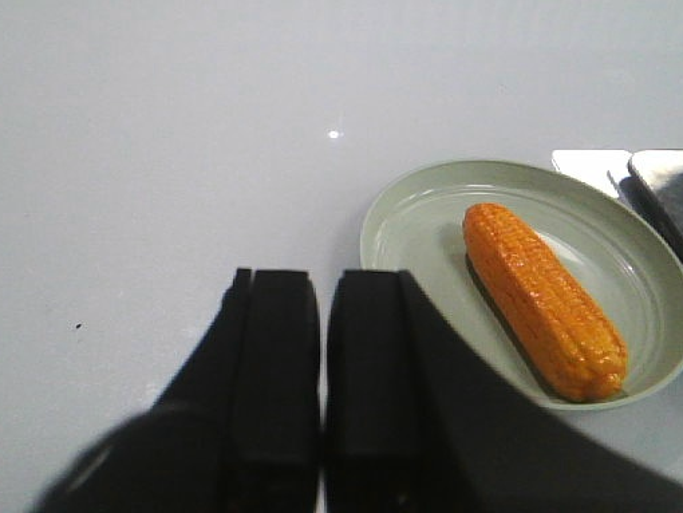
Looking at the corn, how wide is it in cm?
4.3 cm

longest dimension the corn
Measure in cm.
12.8 cm

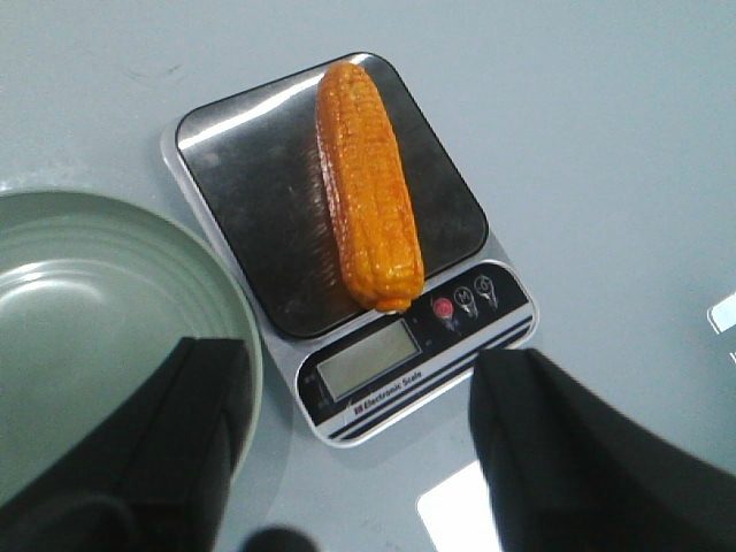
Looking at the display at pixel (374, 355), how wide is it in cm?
1.9 cm

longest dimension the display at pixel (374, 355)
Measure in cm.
5.1 cm

